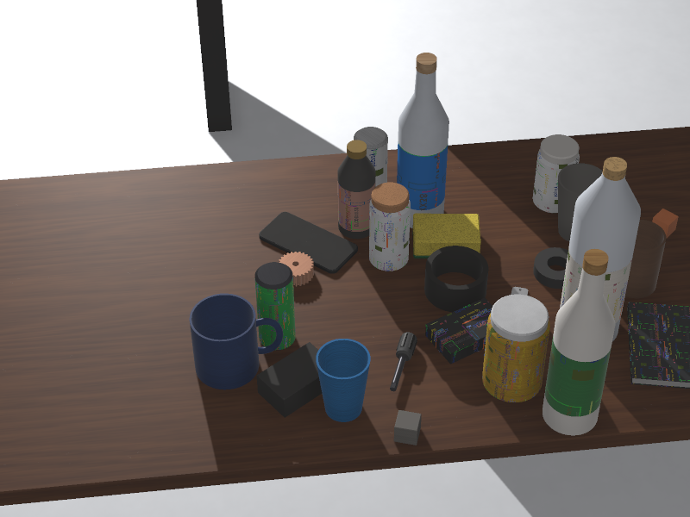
Depth to the cube at <407, 427>, please.
6.1ft
At what distance from the camera does the can at <275, 302> appear?
6.4ft
How far is the surface at <305, 105> from where the picture was taken?
11.4ft
Which one is more in the foreground, the surface at <686, 80> or the phone at <309, 241>?
The phone at <309, 241>
If I drew a straight line from the can at <275, 302> to the cube at <407, 427>, how long would it be?
0.8ft
Judging by depth only, is the surface at <562, 147> nearer to the viewer than the surface at <57, 110>?
Yes
Not the pixel distance, the real one: how far is the surface at <562, 147> from the phone at <309, 241>?
1.4ft
